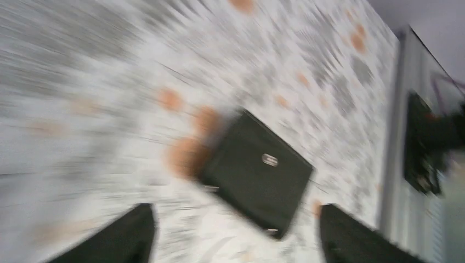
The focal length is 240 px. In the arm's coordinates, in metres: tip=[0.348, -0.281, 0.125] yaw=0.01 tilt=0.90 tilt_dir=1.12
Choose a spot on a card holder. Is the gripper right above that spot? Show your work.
Card holder: pixel (255, 172)
Going straight down, the gripper lands at: (169, 215)
Gap right in the image ≈ 0.067 m
Gap up in the image ≈ 0.035 m
Image right, in the arm's axes = (cos(yaw), sin(yaw)) = (cos(0.01), sin(0.01)) = (1.000, 0.010)
Image up, in the arm's axes = (-sin(yaw), cos(yaw)) = (-0.010, 1.000)
Move = gap right × image right + gap up × image up = 0.067 × (1.000, 0.010) + 0.035 × (-0.010, 1.000) = (0.067, 0.036) m
Target = tip + move = (0.348, -0.281) + (0.067, 0.036) = (0.415, -0.245) m
Length of the move = √(0.067² + 0.036²) = 0.076 m
Lined up (within 0.02 m)? 0.076 ≥ 0.02, so no
